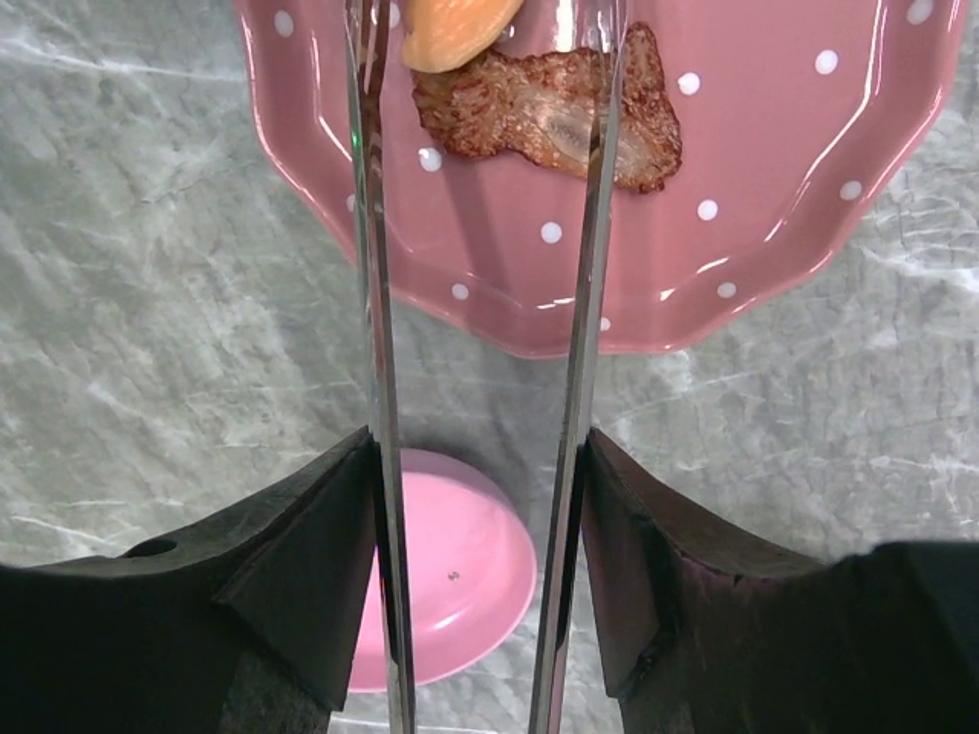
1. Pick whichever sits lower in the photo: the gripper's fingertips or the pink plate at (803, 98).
The gripper's fingertips are lower in the photo.
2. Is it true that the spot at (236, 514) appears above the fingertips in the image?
No.
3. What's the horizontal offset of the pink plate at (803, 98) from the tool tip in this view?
Approximately 3.7 inches right.
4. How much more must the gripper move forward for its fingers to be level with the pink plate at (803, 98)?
Roughly 3.7 inches.
